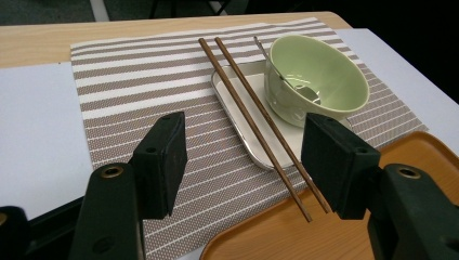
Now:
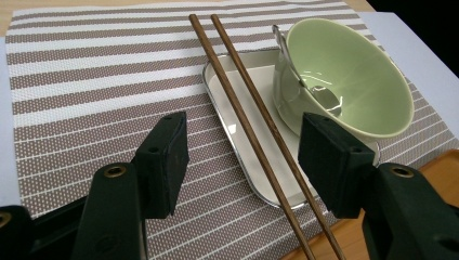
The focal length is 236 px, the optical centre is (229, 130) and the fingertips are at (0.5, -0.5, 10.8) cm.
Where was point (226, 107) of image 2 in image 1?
[230, 103]
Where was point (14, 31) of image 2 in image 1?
[76, 58]
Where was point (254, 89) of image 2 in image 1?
[252, 90]
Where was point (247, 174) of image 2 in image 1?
[249, 150]
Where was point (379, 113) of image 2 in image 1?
[347, 100]
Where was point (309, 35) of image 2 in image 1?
[288, 48]
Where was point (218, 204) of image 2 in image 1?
[224, 171]
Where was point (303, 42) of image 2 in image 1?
[284, 53]
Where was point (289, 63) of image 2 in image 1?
[272, 65]
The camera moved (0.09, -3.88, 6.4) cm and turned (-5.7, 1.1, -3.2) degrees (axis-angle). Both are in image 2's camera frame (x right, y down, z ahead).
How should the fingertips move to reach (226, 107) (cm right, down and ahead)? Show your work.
Same point in image 1: (230, 103)
Lens distortion: small
With the camera's turn undone = (230, 103) rotated by (5.7, -1.1, 3.2) degrees = (228, 79)
Disparity in y = 79 - 107 = -28 px
Pixels from centre = 79 - 130 = -51 px
Depth = (focal length * move down - pixels from centre * move ahead) / disparity = (236 * (-3.88) - (-51) * 6.4) / (-28) = (-915.68 - (-326.4)) / (-28) = -589.28 / (-28) = 21.0 cm
Right of the camera = (x - centre x) * depth / focal length = (226 - 229) * 21.0 / 236 = -0.3 cm
Down from the camera = (y - centre y) * depth / focal length = (107 - 130) * 21.0 / 236 = -2.0 cm
Offset = (right, down, depth) - fingertips = (-0.3, -2.0, 21.0) - (0.5, -0.5, 10.8) = (-0.8, -1.5, 10.2) cm
Between the fingers? no
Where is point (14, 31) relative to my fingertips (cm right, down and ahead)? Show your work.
Same point in image 1: (76, 58)
Lens distortion: small
With the camera's turn undone = (76, 58) rotated by (5.7, -1.1, 3.2) degrees = (69, 21)
Disparity in x = 69 - 14 = 55 px
Pixels from centre = 69 - 229 = -160 px
Depth = (focal length * move right - pixels from centre * move ahead) / disparity = (236 * 0.09 - (-160) * 6.4) / 55 = (21.24 - (-1024)) / 55 = 1045.24 / 55 = 19.0 cm
Right of the camera ~ -17.5 cm
Down from the camera ~ -7.9 cm
Offset = (right, down, depth) - fingertips = (-17.5, -7.9, 19.0) - (0.5, -0.5, 10.8) = (-18.0, -7.4, 8.2) cm
Between the fingers? no
